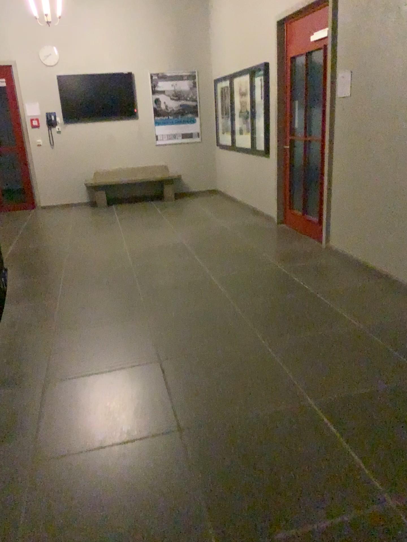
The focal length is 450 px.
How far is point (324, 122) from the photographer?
178 inches

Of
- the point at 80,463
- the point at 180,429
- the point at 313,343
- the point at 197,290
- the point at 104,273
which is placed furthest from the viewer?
the point at 104,273

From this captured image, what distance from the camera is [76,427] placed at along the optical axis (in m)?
2.22

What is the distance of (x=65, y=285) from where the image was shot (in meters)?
4.16

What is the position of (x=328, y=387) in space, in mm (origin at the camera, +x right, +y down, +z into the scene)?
(674, 656, 2408)

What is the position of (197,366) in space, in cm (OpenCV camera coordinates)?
(-3, 61, 269)

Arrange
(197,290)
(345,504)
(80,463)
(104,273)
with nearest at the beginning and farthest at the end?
(345,504) < (80,463) < (197,290) < (104,273)

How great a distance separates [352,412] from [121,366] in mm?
1357

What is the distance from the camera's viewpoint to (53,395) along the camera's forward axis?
2504 mm

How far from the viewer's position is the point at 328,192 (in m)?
4.57

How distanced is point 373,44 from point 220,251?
2343 mm

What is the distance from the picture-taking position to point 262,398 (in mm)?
2354

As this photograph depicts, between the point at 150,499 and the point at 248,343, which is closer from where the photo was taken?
the point at 150,499

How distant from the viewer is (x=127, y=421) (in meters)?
2.25

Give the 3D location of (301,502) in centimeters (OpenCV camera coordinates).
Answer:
(38, 90, 172)

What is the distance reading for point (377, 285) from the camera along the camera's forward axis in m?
3.67

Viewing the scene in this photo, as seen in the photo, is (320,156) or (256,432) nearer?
(256,432)

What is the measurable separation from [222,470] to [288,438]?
35 centimetres

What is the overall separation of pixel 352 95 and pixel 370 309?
198cm

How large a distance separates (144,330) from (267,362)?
3.14 feet

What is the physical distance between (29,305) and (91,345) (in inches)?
40.5

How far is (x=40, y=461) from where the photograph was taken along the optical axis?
201cm

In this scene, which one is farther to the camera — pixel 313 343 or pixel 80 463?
pixel 313 343
